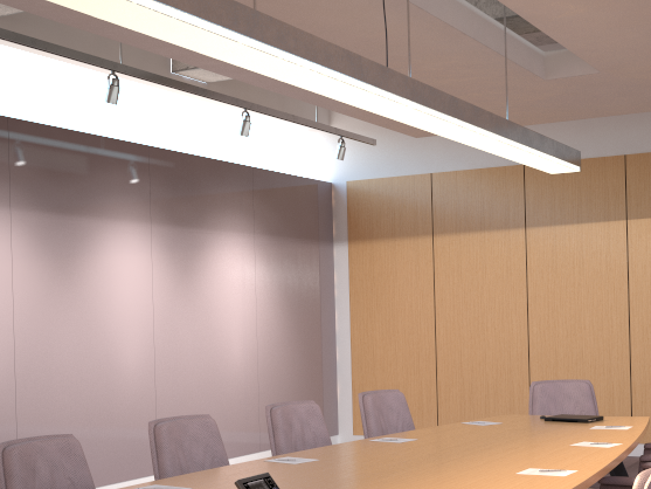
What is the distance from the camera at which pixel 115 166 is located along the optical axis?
908cm

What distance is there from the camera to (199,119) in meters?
10.6

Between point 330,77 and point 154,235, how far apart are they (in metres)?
5.54

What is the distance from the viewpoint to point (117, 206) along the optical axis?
907cm

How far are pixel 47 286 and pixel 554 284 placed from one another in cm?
508

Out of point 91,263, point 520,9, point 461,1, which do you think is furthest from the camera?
point 91,263

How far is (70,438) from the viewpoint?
4.86 metres

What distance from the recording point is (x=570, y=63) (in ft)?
23.6

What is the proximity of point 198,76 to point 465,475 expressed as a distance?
6.35 meters

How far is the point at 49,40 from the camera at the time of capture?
28.1 feet

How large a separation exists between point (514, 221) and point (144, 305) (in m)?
4.01

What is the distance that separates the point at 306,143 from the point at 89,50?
382 cm

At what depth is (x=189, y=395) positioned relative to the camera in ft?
31.8

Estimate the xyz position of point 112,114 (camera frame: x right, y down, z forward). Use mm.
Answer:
(-1882, -1150, 9594)

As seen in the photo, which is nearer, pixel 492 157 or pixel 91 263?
pixel 91 263

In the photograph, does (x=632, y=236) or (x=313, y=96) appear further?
(x=632, y=236)

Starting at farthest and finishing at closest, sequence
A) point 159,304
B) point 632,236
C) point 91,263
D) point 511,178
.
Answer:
1. point 511,178
2. point 632,236
3. point 159,304
4. point 91,263

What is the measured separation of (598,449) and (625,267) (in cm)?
543

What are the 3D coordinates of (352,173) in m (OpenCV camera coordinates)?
(0.31, -0.80, 11.97)

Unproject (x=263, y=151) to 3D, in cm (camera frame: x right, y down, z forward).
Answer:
(-66, -101, 1155)

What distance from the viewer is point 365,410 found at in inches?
272

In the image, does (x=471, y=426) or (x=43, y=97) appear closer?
(x=471, y=426)

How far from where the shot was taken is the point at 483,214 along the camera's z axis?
11.1 metres
